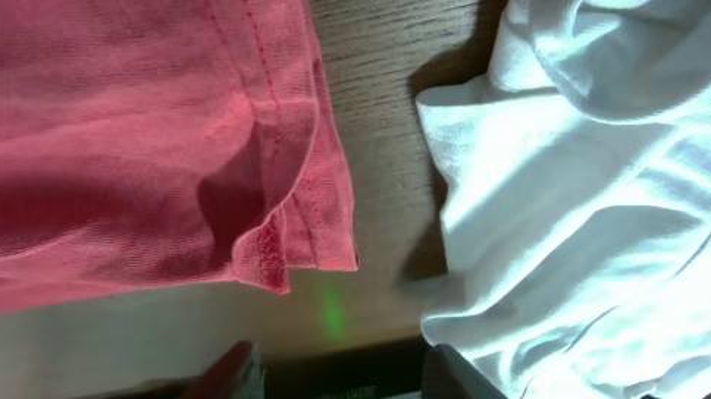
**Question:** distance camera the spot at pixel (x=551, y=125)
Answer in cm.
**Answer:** 12.1

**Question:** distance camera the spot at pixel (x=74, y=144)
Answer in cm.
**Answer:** 10.8

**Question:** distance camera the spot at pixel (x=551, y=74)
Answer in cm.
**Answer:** 9.6

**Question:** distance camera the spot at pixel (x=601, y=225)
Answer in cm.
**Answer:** 15.5

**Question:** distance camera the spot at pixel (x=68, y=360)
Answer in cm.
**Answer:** 24.9

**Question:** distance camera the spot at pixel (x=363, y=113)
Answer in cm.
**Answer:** 12.8

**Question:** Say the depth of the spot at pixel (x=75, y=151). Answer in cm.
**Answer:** 11.1

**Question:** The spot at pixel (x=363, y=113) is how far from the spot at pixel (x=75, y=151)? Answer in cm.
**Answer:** 7.2

